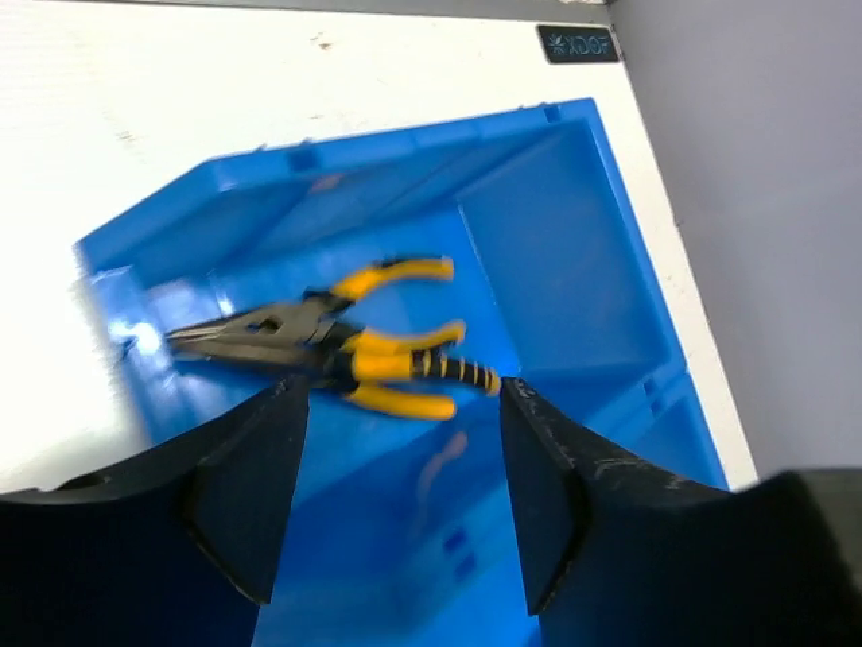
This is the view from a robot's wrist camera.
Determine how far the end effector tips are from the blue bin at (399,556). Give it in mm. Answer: ~70 millimeters
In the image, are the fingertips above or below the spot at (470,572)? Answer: above
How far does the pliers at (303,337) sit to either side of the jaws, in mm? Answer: left 53 millimeters
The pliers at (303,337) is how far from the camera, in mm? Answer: ~260 millimeters
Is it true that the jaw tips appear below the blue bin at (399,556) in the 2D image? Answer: no
